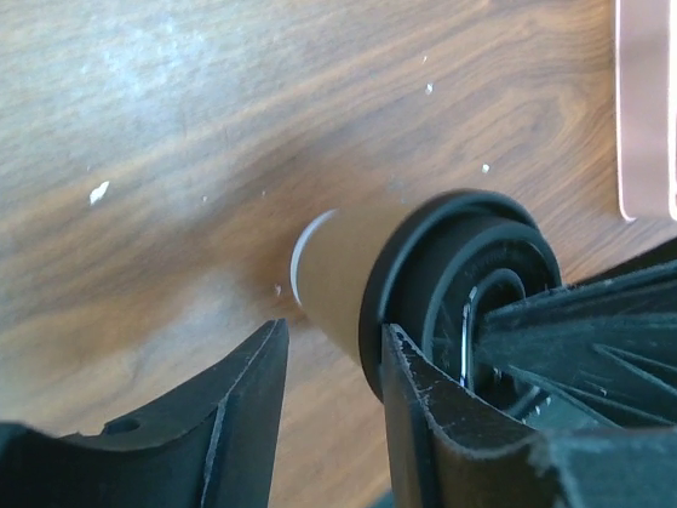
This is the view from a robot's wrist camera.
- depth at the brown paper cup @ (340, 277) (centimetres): 17
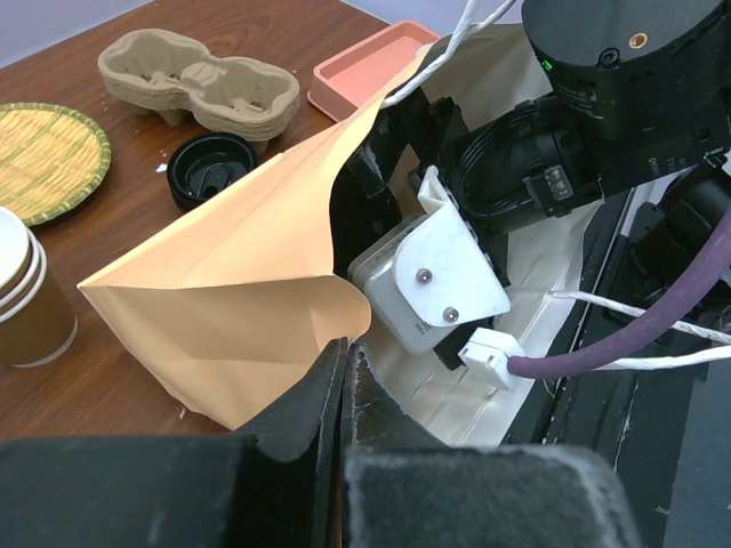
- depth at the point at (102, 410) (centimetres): 35
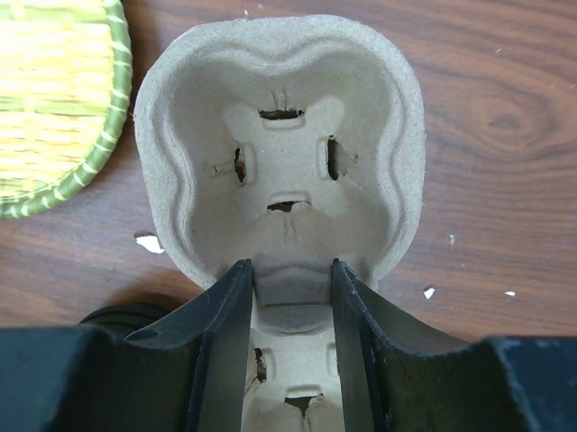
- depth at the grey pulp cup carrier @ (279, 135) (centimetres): 16
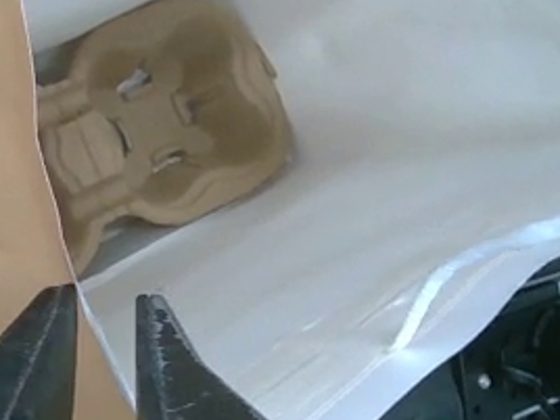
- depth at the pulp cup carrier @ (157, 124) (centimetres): 44
